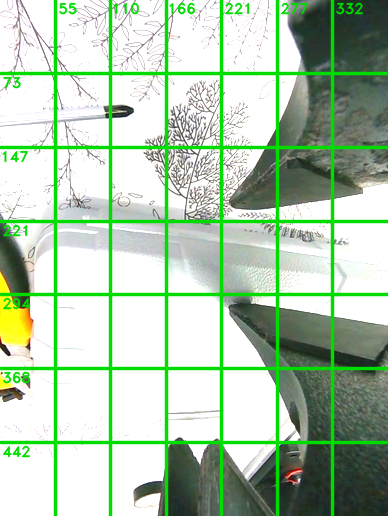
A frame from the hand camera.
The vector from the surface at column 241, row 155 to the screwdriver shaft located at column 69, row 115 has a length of 8.0 centimeters.
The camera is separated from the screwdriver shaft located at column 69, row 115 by 13.0 centimeters.
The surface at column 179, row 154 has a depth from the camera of 15.1 centimeters.
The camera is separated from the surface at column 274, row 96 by 14.5 centimeters.
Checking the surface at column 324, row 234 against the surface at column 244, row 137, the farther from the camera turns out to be the surface at column 324, row 234.
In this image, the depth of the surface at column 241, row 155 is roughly 15.8 centimeters.
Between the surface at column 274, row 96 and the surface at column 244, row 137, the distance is 2.2 centimeters.
